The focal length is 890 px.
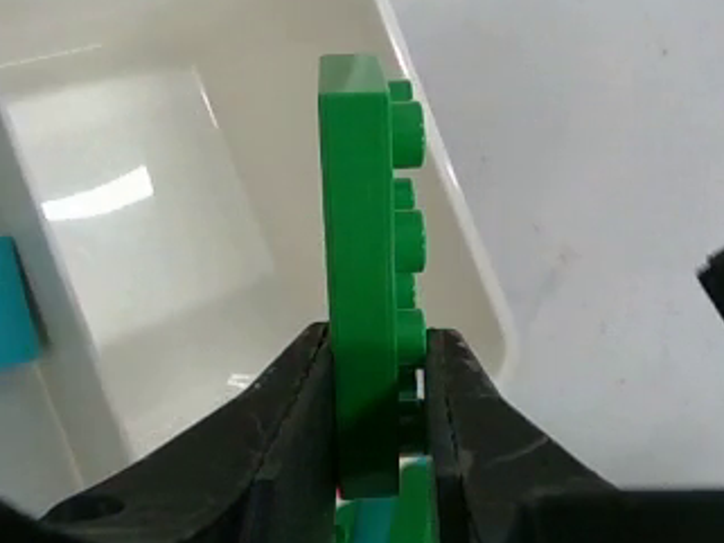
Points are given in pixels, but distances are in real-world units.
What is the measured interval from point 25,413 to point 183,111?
0.104 m

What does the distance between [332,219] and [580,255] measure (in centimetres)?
26.5

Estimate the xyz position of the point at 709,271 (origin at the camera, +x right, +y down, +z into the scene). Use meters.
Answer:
(0.078, 0.000, 0.193)

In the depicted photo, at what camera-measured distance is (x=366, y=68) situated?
0.131 metres

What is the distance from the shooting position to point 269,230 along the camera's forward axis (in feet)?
0.972

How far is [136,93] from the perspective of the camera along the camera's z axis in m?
0.283

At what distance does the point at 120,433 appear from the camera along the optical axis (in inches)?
8.29

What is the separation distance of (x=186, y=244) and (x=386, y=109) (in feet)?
0.575

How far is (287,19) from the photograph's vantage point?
24.8 cm

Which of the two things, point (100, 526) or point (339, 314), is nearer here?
point (100, 526)

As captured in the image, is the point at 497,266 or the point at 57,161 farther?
the point at 497,266

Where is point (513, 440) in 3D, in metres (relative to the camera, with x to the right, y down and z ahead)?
(0.016, 0.018, 0.094)

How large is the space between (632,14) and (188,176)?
23.9 cm

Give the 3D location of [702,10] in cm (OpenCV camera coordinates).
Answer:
(17.5, -13.4, 43.6)

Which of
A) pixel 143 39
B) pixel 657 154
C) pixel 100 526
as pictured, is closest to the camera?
pixel 100 526

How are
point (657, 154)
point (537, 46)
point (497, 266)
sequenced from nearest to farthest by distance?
point (497, 266), point (537, 46), point (657, 154)

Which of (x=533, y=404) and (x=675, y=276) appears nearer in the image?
(x=533, y=404)

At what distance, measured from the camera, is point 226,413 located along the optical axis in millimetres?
106

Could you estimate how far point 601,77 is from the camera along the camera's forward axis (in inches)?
15.41

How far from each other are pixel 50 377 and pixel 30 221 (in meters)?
0.054

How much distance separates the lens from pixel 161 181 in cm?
28.3

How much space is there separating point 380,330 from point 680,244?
0.310m

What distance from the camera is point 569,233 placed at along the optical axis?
36.9cm
